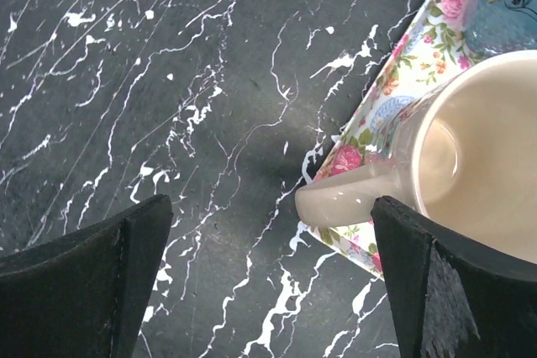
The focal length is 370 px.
Do you know how far the fingertips are from the floral tray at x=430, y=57?
19.5 cm.
Check the distance from my fingertips to the beige cup.
14.0 cm.
